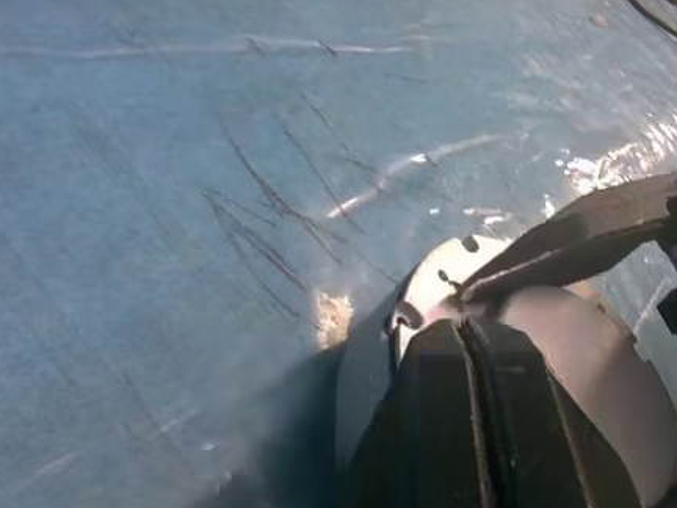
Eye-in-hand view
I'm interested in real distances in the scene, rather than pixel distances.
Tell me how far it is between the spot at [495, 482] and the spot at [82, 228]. About 117 millimeters apart.
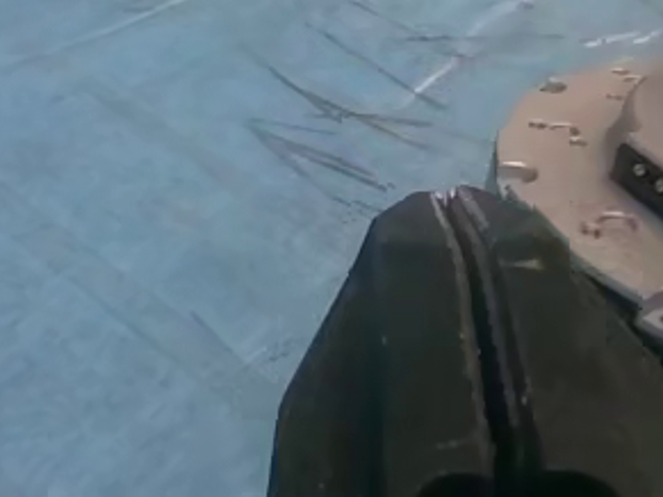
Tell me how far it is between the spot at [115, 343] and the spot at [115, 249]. About 24 millimeters apart.
